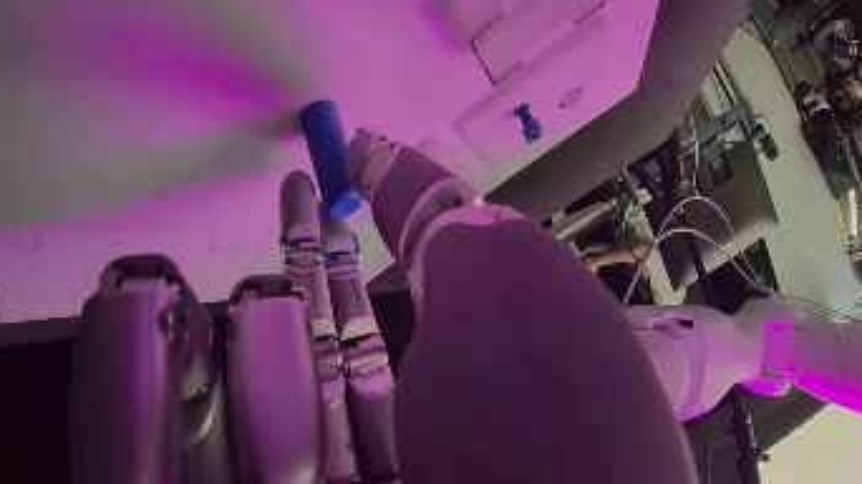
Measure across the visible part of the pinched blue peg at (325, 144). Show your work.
Actual size ≈ 4.6 cm
Edges: (314, 101), (345, 216)
Size in the image = sqrt((345 - 314)^2 + (216 - 101)^2) = 119 px
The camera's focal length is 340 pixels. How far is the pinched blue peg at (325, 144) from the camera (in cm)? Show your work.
Depth = focal length * actual size / size in the image = 340 * 4.6 / 119 = 13.1 cm
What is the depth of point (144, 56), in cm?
8.0
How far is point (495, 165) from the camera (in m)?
0.297
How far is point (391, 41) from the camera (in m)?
0.132
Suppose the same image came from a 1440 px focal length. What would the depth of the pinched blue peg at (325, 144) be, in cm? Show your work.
Depth = focal length * actual size / size in the image = 1440 * 4.6 / 119 = 55.7 cm
